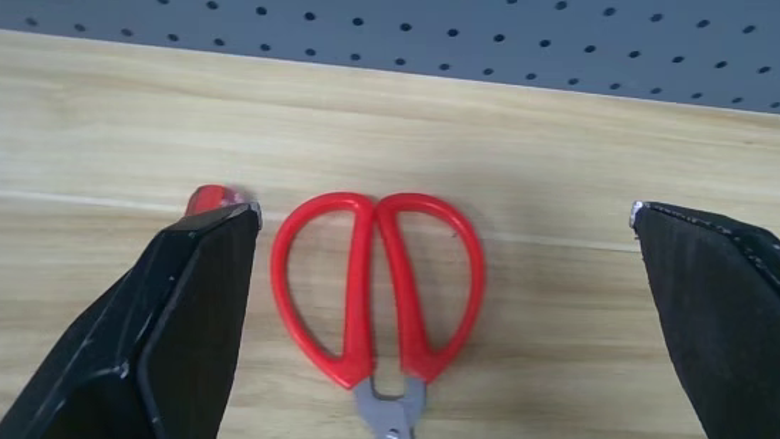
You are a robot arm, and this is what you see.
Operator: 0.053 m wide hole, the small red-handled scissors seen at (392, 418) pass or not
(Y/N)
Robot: N
